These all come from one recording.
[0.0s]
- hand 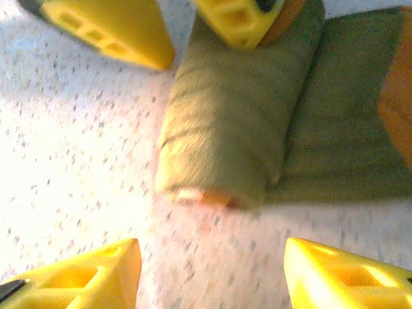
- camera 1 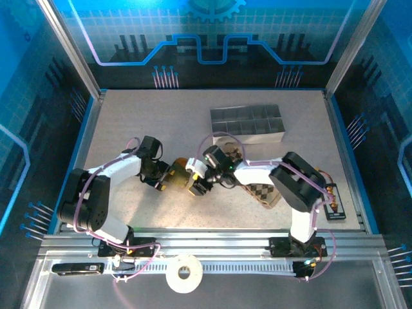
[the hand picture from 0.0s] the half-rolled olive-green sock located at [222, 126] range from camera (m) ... 0.090
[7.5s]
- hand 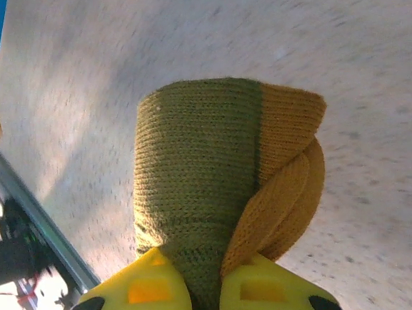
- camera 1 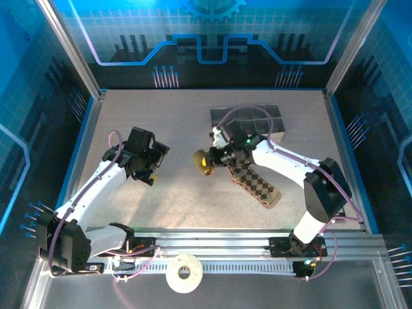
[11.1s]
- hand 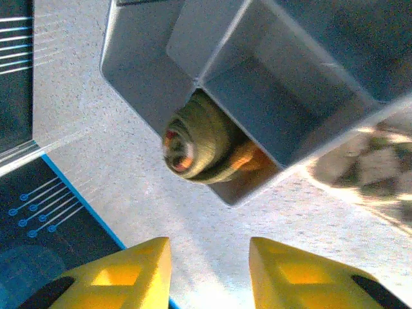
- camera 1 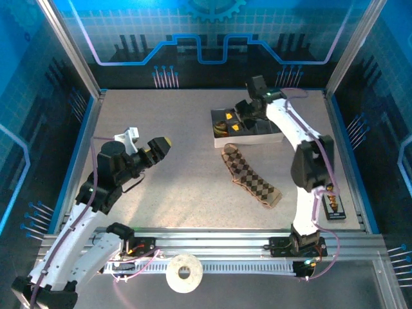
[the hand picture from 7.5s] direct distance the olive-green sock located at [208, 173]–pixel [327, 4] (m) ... 0.153
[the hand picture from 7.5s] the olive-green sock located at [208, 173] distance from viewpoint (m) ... 0.081
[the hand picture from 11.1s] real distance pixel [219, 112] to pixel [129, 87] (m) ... 0.093
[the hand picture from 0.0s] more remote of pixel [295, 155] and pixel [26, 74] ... pixel [26, 74]
